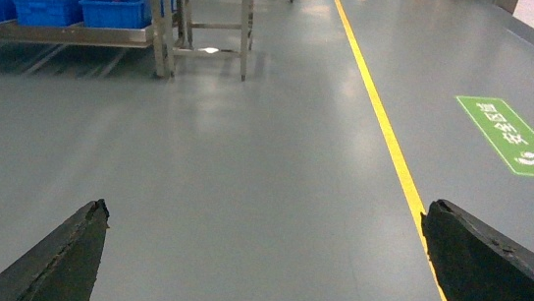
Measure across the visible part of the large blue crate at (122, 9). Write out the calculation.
Actual span ≈ 38.5 cm
Edges: (82, 9), (150, 9)
Apparent span = 150 - 82 = 68 px
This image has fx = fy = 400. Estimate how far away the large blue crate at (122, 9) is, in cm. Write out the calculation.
Distance = focal length * actual span / apparent span = 400 * 38.5 / 68 = 226.5 cm
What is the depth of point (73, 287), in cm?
8.1
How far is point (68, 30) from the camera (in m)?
2.305
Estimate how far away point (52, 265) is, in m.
0.074
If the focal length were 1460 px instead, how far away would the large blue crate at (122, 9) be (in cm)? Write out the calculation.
Distance = focal length * actual span / apparent span = 1460 * 38.5 / 68 = 826.6 cm
